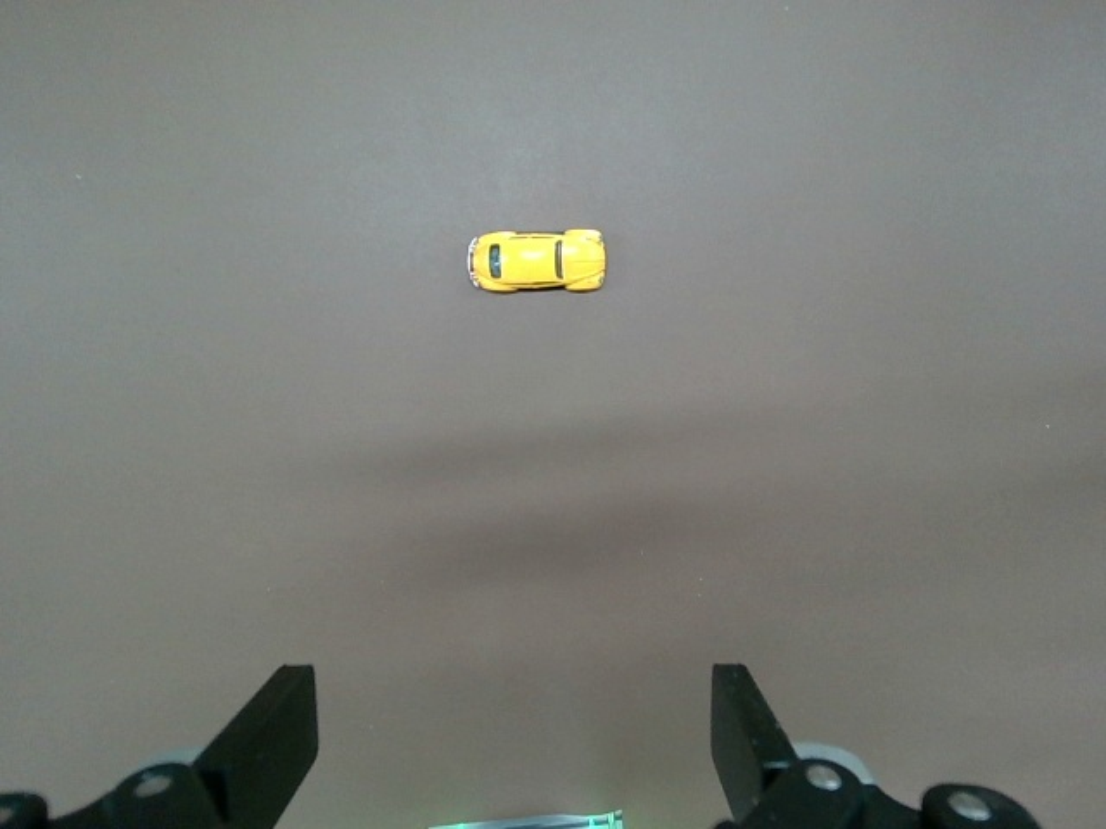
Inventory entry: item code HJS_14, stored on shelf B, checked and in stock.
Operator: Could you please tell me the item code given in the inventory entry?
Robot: The item code is HJS_14.
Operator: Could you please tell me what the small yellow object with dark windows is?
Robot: A toy car
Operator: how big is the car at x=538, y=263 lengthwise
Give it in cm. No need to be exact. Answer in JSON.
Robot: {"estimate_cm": 11}
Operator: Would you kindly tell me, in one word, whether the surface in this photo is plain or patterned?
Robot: Plain
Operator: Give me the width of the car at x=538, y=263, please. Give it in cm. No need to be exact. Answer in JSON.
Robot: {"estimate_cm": 4}
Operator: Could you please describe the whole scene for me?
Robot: A small yellow toy car sits on a plain grey-brown surface, seen from above. Two black gripper fingers reach in from the bottom corners, and part of a shiny, greenish-blue item shows at the bottom edge between them.
